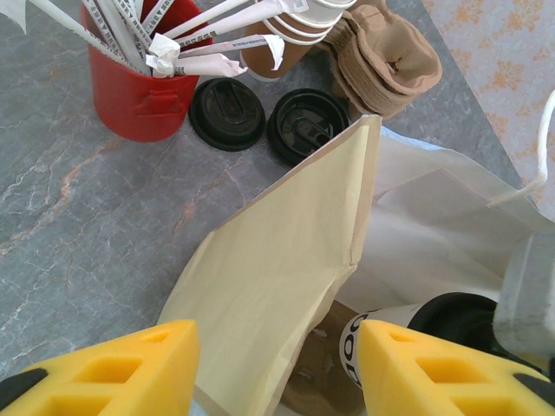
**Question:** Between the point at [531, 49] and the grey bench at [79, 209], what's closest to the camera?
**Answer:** The grey bench at [79, 209]

